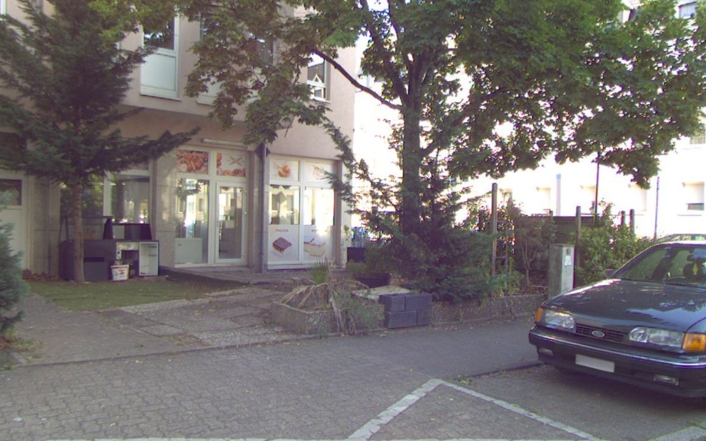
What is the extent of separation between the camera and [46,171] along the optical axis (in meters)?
11.7

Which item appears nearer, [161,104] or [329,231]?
[161,104]

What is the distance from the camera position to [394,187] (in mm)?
9088

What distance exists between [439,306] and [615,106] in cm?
595

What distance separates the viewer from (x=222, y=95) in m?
12.3

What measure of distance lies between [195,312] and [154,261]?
5.86 metres

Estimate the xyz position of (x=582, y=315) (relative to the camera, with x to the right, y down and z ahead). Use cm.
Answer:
(212, 85, 604)

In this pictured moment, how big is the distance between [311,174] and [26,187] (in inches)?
308

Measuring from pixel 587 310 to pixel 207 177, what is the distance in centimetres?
1168

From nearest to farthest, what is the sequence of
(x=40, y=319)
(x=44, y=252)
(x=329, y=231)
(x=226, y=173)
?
1. (x=40, y=319)
2. (x=44, y=252)
3. (x=226, y=173)
4. (x=329, y=231)

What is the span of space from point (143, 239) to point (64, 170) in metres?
3.23

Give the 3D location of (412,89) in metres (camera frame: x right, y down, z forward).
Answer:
(1.12, -2.41, 12.22)

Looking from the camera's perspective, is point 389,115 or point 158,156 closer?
point 389,115

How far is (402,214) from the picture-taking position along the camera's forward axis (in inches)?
354

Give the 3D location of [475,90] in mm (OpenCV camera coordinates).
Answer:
(2529, -2595, 13423)

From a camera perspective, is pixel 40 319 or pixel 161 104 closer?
pixel 40 319

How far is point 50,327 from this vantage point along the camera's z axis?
7392mm

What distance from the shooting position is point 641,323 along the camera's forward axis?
5.66 m

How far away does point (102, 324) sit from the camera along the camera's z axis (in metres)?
7.64

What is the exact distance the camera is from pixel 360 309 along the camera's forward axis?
25.7 ft

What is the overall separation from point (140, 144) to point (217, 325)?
5786 millimetres

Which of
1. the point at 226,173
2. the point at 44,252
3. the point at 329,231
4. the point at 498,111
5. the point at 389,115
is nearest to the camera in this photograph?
the point at 389,115

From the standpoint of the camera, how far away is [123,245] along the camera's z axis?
44.0ft
